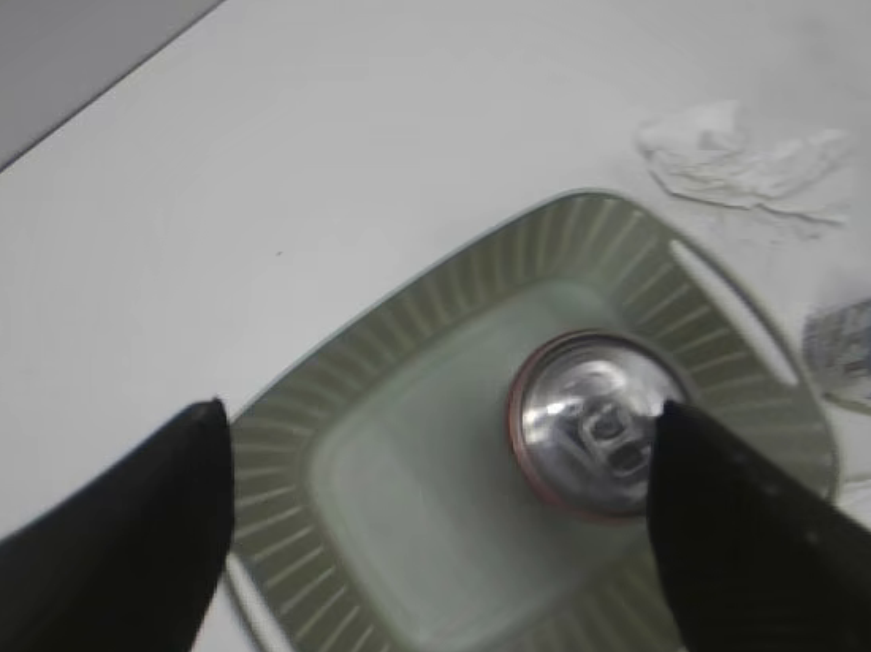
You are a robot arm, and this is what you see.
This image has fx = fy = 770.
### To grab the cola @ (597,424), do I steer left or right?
right

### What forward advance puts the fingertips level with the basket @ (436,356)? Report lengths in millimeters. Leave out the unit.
222

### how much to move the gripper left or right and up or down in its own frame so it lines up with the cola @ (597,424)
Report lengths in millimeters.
right: 60 and down: 84

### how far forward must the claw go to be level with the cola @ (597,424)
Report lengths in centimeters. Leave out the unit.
14.3

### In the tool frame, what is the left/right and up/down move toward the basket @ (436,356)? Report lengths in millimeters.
right: 2 and down: 99

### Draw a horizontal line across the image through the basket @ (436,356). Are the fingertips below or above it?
below

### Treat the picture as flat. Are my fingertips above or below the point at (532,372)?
below

